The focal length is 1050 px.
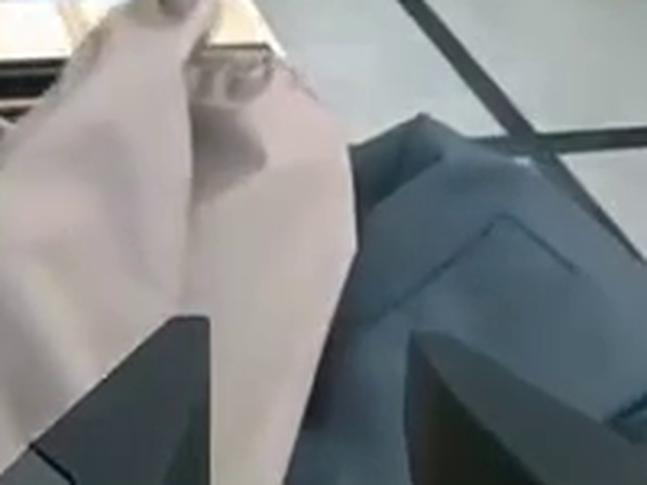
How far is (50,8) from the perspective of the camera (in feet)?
2.53

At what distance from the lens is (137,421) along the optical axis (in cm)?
8.0

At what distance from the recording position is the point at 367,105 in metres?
2.16

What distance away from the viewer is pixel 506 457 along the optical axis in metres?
0.08

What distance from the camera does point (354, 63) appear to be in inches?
89.93

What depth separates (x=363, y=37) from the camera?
93.48 inches

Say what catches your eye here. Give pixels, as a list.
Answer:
- taupe cloth [114,279]
